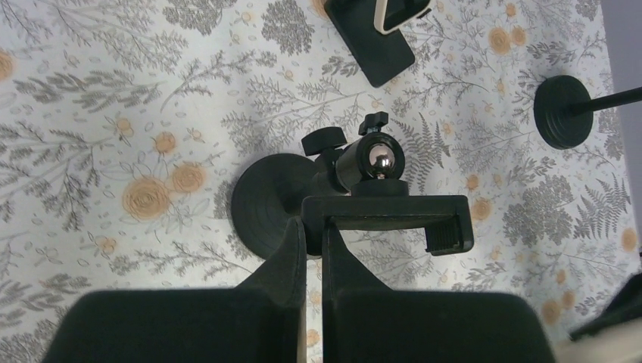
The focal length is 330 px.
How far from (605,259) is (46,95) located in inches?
30.33

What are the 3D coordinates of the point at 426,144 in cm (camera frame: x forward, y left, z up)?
(41.2, -13.2, 5.2)

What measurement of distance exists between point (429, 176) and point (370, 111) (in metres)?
0.113

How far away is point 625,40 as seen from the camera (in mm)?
561

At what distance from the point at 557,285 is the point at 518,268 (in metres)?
0.086

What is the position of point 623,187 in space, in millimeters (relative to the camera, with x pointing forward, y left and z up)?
(550, -514, -5)

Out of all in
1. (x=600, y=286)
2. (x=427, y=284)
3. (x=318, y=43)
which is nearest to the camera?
(x=318, y=43)

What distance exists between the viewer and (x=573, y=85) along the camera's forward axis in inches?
19.33

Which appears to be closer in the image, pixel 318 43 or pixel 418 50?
pixel 318 43

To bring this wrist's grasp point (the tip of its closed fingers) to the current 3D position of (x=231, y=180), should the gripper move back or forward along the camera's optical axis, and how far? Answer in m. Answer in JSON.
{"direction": "forward", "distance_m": 0.179}

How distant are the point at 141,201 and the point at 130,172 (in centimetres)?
2.8

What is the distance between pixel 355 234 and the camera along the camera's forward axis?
374 mm

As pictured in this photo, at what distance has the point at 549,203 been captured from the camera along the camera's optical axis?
1.595 ft

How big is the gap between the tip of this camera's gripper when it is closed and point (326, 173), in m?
0.066

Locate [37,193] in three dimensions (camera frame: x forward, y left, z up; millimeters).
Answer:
(273, 242, -8)

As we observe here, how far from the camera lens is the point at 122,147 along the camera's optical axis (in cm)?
29.6

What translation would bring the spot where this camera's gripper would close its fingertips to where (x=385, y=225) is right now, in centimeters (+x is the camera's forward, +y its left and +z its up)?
(0.1, -3.1, 0.0)

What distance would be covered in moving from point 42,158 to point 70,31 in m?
0.115

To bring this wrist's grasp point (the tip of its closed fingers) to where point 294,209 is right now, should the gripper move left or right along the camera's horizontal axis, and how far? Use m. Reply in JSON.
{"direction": "left", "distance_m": 0.027}

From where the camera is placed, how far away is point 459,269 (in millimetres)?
424

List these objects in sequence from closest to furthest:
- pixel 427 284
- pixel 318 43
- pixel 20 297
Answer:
pixel 20 297 → pixel 318 43 → pixel 427 284

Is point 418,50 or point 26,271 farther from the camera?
point 418,50

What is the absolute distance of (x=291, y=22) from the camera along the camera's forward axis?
356 mm

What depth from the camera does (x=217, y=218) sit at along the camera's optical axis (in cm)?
32.3

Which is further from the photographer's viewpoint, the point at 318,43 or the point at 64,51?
the point at 318,43

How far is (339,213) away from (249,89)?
0.246 meters

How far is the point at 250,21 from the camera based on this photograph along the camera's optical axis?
1.116 ft
